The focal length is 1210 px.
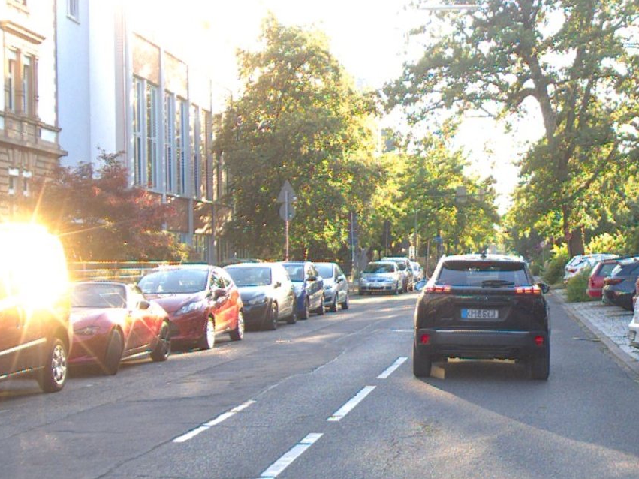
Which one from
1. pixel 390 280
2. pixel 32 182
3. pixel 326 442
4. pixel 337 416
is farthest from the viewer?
pixel 390 280

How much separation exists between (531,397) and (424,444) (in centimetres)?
384

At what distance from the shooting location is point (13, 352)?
1356 cm

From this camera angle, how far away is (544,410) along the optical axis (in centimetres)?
1202

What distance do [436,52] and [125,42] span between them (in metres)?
17.4

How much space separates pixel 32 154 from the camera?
144 feet

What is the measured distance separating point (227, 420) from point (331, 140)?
151 feet

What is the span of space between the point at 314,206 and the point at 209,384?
43.0 meters

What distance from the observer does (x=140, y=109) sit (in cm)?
5247

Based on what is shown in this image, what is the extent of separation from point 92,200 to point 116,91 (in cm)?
1421

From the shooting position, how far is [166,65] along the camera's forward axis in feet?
183

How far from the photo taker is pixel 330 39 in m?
62.0

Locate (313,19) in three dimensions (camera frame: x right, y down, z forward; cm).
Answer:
(-28, -1118, 6514)

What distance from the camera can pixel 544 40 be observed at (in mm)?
62118

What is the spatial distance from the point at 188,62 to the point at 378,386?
4671 cm

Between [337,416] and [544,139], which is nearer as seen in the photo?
[337,416]

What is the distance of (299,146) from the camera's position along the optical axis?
55.0m

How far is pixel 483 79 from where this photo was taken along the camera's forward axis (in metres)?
57.0

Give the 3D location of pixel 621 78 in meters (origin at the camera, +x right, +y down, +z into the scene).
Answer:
(14.21, -7.27, 56.23)

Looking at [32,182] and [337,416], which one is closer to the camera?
[337,416]

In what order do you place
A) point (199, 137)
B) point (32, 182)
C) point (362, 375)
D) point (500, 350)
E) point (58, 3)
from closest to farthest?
point (500, 350)
point (362, 375)
point (32, 182)
point (58, 3)
point (199, 137)

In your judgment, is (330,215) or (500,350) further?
(330,215)

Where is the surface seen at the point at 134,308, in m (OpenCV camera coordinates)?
(-2.74, 0.98, 18.50)
